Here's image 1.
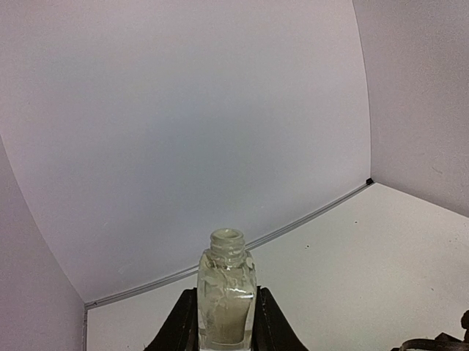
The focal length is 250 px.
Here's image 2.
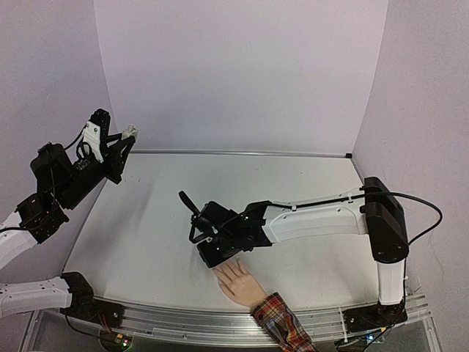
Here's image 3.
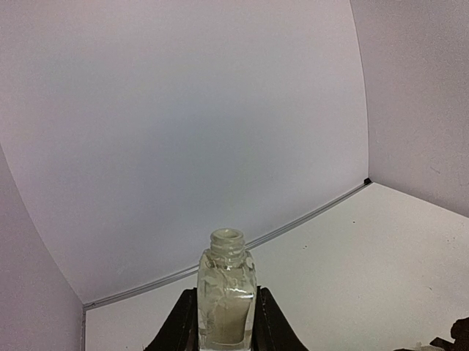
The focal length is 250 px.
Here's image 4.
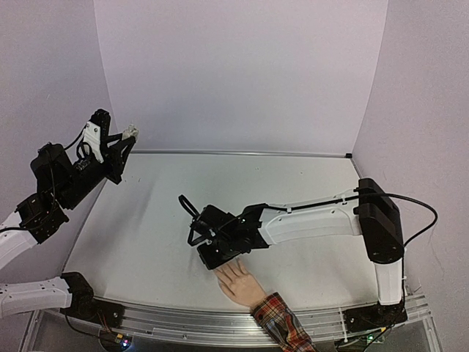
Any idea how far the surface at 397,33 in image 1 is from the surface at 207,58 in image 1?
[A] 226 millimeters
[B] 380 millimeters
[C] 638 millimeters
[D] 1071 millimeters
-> C
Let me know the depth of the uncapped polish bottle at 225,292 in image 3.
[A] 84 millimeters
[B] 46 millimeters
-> A
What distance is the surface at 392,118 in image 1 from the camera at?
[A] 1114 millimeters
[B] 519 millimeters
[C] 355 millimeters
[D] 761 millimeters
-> D
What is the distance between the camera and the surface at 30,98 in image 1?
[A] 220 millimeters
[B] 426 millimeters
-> B
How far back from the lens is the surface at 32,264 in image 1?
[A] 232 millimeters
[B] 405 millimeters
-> B
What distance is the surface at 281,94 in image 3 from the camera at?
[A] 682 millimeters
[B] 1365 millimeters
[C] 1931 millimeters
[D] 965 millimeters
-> A
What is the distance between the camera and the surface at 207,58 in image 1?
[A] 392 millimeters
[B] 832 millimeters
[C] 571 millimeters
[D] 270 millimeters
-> C
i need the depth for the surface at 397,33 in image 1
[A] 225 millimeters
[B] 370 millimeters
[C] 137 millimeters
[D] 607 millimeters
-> D
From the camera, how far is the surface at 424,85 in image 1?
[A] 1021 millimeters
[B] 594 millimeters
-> B
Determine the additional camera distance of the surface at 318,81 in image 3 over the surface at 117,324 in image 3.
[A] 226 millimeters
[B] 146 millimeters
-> A
